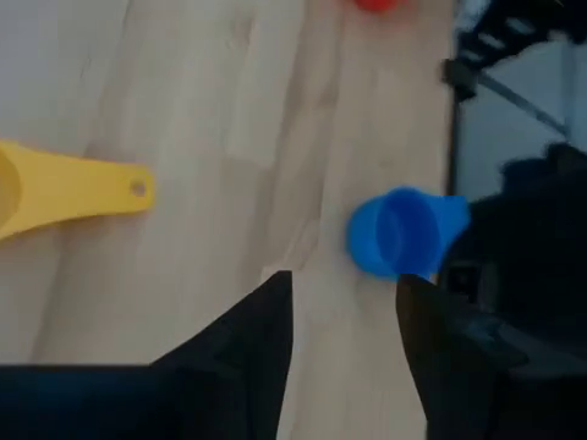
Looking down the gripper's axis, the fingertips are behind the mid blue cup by 25.8 cm.
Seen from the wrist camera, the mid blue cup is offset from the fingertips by 7.5 cm right.
